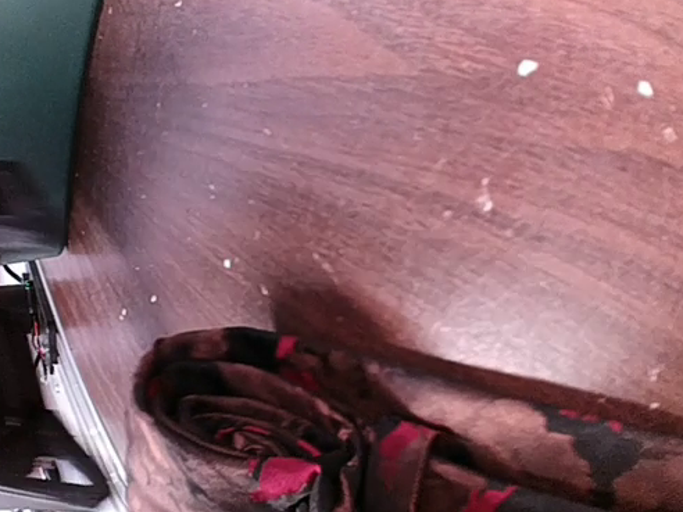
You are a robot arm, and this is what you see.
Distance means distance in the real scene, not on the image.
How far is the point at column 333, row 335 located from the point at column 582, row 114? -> about 7.6 cm
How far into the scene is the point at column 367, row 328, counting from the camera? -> about 10.7 cm
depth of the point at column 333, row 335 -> about 11.5 cm
